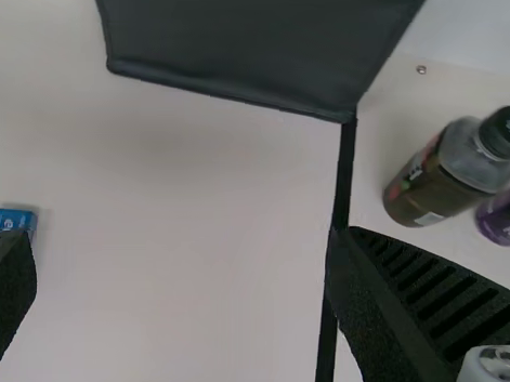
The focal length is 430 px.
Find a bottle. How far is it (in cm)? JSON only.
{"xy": [466, 163], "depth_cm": 35.3}
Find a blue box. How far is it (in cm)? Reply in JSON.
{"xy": [7, 219], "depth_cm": 41.9}
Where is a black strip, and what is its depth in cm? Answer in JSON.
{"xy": [348, 132], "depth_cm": 50.6}
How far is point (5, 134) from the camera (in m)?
0.470
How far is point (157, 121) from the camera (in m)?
0.490
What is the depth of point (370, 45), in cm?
40.2
